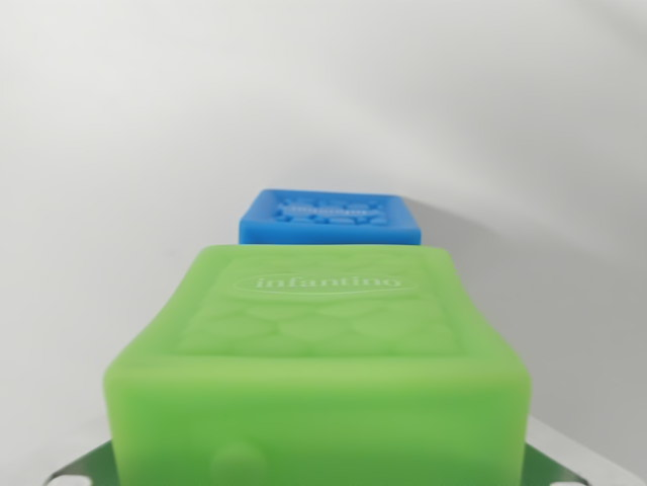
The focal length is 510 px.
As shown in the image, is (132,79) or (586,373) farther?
(586,373)

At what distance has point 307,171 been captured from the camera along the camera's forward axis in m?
0.19

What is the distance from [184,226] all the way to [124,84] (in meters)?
0.05

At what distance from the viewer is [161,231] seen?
198mm

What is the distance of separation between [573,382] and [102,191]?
0.666 feet

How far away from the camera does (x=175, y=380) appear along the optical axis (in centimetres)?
6.7

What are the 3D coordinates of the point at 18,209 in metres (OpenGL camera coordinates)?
(-0.119, 0.013, -0.196)

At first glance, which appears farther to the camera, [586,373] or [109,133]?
[586,373]

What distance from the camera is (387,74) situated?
0.598 ft

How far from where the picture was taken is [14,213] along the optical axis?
19.6 cm

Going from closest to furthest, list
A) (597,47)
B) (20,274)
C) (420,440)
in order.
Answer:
1. (420,440)
2. (597,47)
3. (20,274)

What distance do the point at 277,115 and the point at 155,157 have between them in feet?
0.16

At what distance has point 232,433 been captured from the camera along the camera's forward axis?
70 mm

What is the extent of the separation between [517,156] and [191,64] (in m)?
0.12

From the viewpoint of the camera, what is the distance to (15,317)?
20.8 centimetres

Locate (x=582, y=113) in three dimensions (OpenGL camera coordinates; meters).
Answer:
(0.090, 0.047, -0.186)

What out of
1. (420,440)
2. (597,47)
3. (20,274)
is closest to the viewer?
(420,440)

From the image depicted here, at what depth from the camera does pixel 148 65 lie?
0.596 ft

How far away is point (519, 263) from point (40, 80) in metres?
0.19

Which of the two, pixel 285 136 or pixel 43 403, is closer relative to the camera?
pixel 285 136

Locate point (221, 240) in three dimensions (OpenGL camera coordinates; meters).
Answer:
(-0.043, 0.002, -0.199)

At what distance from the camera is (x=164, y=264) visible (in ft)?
0.66
